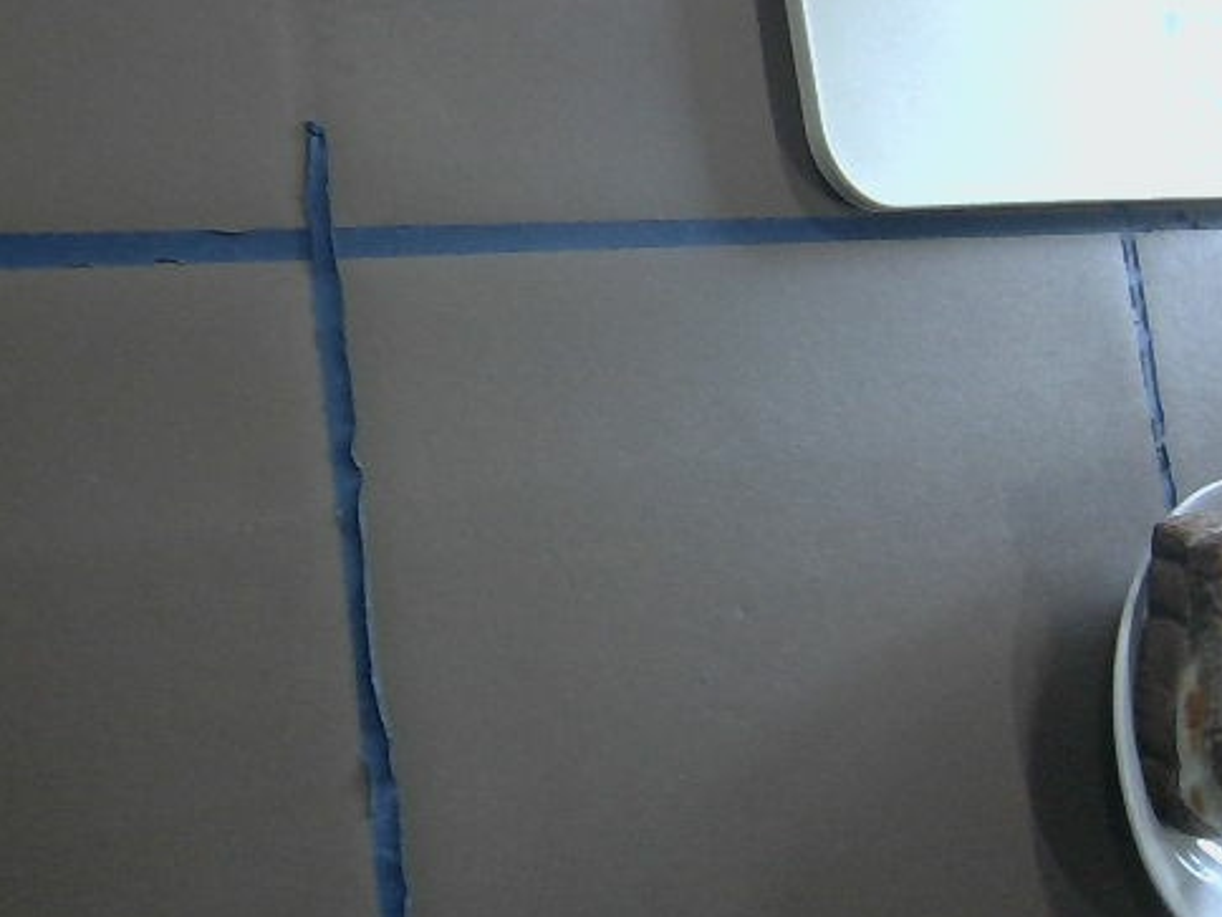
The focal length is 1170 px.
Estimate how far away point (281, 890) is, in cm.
32.1
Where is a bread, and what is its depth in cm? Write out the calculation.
Position in the image: (1210, 683)
Edge pixels: (1209, 514), (1209, 834)
Size in the image = 834 − 514 = 320 px
Physical size ≈ 12.6 cm
Depth = focal length × physical size / size in the image = 1170 × 12.6 / 320 = 46.1 cm
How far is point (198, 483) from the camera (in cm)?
32.4
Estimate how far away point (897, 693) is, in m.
0.440
